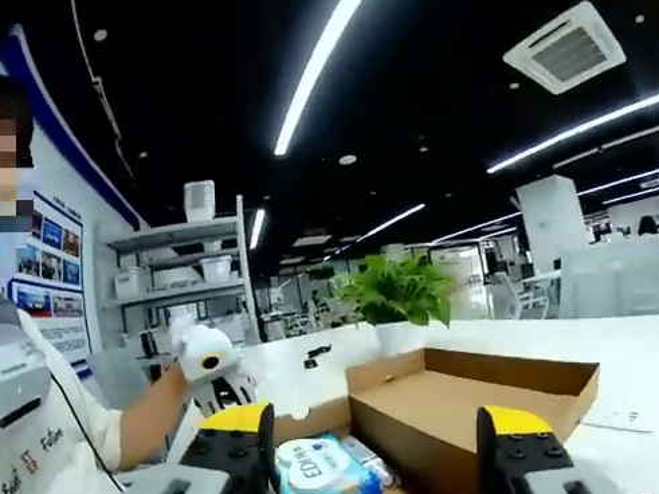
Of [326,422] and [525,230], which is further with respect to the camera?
[525,230]

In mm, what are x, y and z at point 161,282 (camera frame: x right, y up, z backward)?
(-2413, -421, -3513)

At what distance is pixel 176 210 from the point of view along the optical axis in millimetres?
3852

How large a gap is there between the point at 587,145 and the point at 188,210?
5.774 m

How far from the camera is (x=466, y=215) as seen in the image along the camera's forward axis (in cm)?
511.3

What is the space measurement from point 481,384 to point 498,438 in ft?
1.033

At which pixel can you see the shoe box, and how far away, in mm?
[451,424], 220 mm

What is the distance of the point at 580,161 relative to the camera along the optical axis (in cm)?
353.0

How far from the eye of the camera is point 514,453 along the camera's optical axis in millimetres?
51

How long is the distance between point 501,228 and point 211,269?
510.5cm

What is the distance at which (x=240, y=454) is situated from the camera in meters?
0.063

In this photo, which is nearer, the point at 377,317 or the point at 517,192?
the point at 377,317

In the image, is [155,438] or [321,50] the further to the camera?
[321,50]

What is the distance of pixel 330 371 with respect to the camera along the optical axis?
0.819m

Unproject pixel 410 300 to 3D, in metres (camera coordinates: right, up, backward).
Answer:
(0.221, -0.145, -0.748)

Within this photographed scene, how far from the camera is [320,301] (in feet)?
18.450

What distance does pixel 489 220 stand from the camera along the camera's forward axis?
16.154ft

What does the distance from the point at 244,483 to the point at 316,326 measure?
17.985ft
